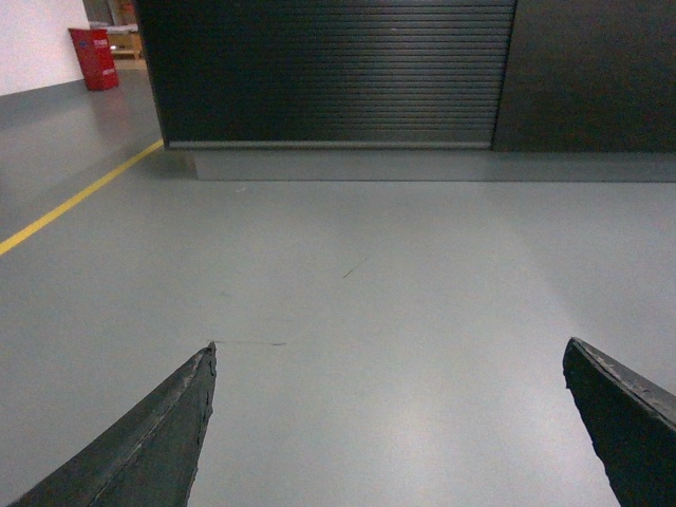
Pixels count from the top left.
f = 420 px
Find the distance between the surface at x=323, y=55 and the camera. 1.56 m
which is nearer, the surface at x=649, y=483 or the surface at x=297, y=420 the surface at x=649, y=483
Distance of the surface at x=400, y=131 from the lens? 1.69 m
